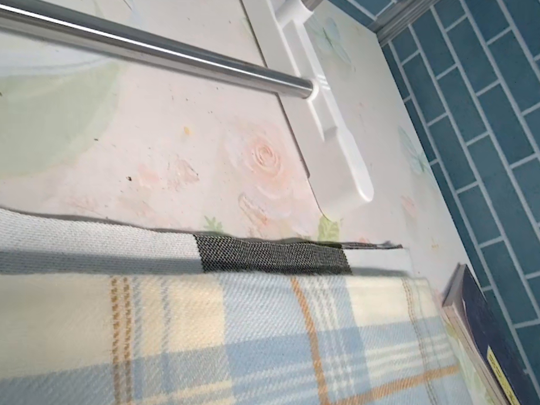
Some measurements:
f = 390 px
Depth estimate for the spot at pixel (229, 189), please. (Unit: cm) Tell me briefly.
Somewhere near 30.7 centimetres.
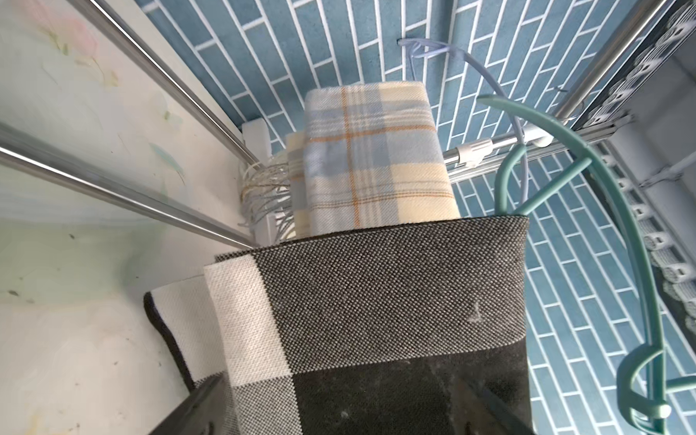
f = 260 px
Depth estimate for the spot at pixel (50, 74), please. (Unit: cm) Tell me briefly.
Somewhere near 20.1 centimetres.
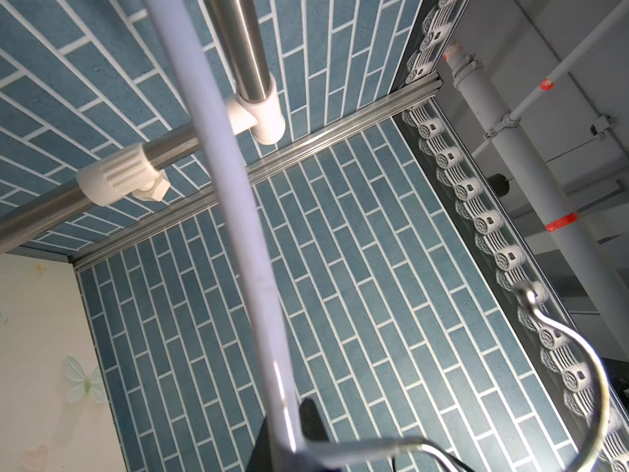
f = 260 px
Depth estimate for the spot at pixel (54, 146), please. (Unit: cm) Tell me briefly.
Somewhere near 35.6 centimetres.
